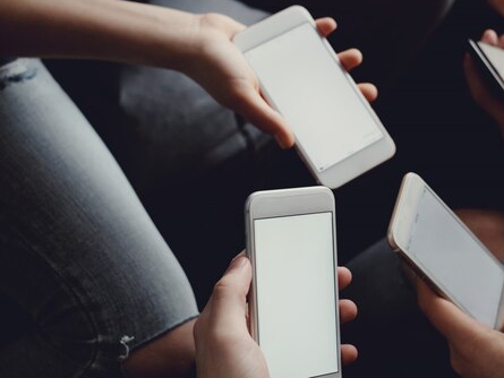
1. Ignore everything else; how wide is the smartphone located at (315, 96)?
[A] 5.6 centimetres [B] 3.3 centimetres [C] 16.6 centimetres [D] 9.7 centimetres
A
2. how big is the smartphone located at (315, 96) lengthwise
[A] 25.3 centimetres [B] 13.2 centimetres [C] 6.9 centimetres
B
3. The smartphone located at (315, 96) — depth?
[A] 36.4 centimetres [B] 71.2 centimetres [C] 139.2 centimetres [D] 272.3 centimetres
B
